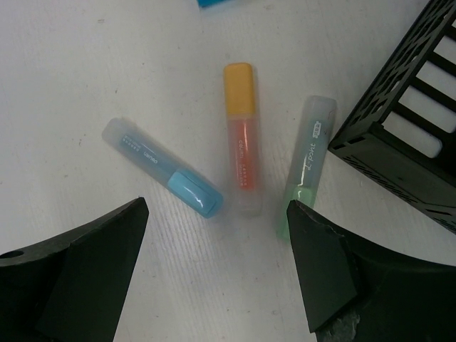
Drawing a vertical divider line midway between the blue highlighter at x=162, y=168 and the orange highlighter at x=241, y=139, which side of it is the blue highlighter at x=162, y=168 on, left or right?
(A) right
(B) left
B
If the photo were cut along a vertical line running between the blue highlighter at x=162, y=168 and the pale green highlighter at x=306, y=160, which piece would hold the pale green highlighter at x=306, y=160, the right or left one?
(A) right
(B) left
A
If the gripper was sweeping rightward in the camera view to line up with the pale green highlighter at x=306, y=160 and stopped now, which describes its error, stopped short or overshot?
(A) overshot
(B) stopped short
B
